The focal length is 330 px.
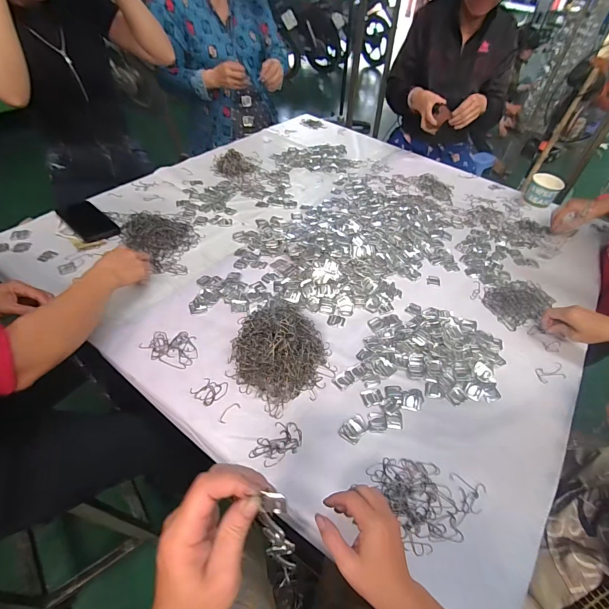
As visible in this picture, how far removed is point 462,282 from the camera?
0.793 metres

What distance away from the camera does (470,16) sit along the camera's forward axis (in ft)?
3.905

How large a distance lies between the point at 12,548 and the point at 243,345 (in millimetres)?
955

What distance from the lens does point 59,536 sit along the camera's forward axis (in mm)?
1067

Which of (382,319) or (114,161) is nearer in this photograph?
(382,319)

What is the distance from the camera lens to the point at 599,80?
173.9 centimetres

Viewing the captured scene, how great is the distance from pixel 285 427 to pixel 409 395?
22.3 cm

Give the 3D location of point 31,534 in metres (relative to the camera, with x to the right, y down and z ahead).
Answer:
(-0.800, 0.687, 1.003)

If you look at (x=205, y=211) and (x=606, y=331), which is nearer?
(x=606, y=331)

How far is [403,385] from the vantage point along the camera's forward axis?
584mm

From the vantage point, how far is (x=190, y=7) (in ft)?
3.994

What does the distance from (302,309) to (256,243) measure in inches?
9.64

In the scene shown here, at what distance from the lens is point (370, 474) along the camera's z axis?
47.4 centimetres

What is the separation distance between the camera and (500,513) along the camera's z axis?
1.408 ft

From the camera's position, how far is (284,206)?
99.9 centimetres

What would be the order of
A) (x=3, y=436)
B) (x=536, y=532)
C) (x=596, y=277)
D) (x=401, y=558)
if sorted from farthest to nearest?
(x=596, y=277), (x=3, y=436), (x=536, y=532), (x=401, y=558)

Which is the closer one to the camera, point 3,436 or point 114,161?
point 3,436

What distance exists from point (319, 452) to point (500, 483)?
279 mm

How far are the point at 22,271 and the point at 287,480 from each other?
2.385 feet

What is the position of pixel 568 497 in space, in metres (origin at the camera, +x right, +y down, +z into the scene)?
(0.490, 0.358, 0.545)

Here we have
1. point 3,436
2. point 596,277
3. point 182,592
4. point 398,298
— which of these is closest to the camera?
point 182,592

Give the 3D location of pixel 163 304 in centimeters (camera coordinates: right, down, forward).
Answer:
(-28.4, 0.5, 71.9)

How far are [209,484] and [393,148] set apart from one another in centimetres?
138.8
